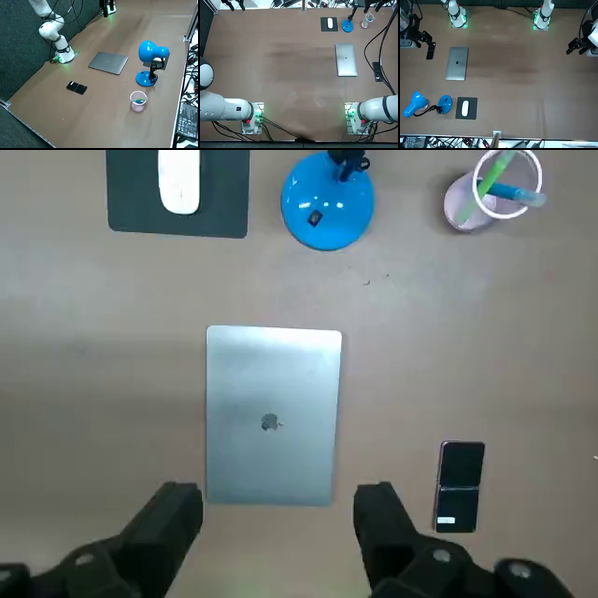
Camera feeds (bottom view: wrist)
Q1. how long the black phone near (462, 484) in real life
Report lengths in inches.
A1. 6.6 in

Q2. i wonder if the black phone near (462, 484) is wider than 4.6 in
A2. No

Q3. What's the range from the camera to the black phone near (462, 484), in inches?
A3. 24.6 in

